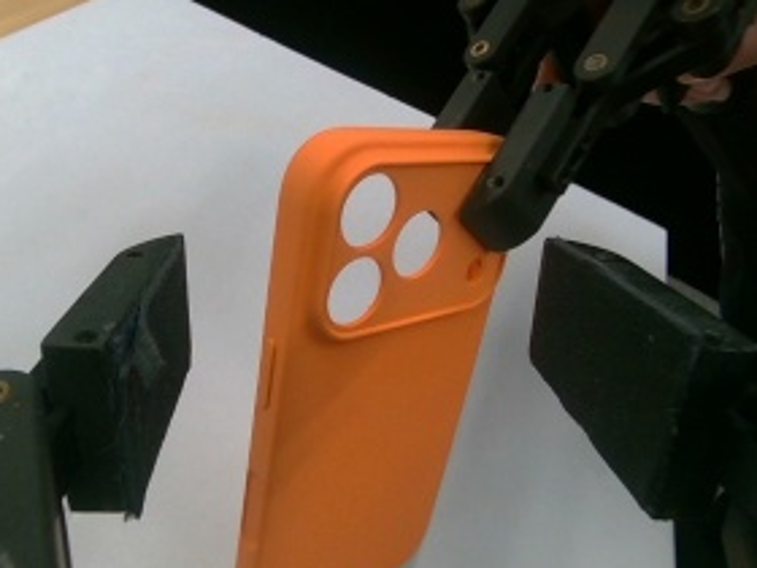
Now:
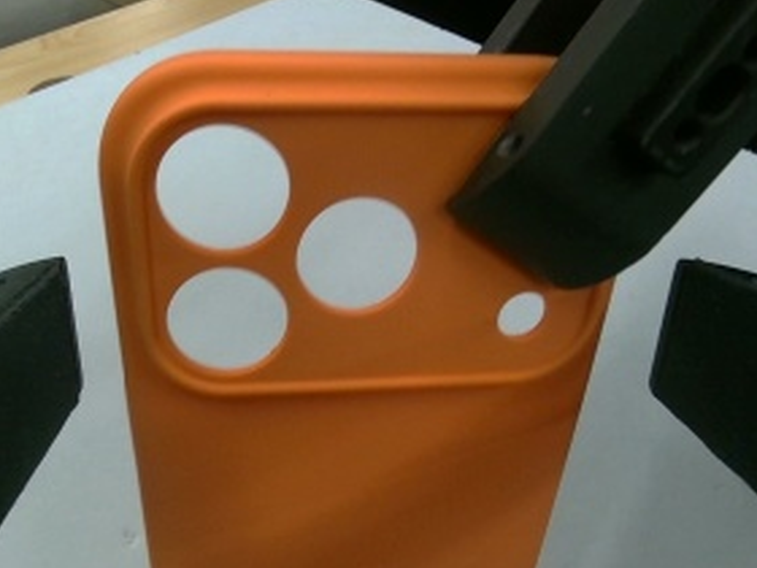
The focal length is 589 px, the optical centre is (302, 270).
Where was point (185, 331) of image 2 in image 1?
hidden
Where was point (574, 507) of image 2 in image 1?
hidden
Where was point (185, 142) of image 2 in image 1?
[41, 150]
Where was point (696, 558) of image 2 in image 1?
[477, 446]
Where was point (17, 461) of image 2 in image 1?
on the gripper
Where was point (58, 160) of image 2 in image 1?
out of view
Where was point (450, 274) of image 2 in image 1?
moved
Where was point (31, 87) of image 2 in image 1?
out of view
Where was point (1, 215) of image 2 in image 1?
out of view
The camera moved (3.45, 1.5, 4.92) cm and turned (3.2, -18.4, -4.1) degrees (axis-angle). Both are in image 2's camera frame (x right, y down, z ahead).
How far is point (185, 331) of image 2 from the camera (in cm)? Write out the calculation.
In image 1: hidden, so can't triangulate
Estimated depth ~ 24.4 cm
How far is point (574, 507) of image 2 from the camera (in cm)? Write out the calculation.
In image 1: hidden, so can't triangulate
Estimated depth ~ 20.4 cm
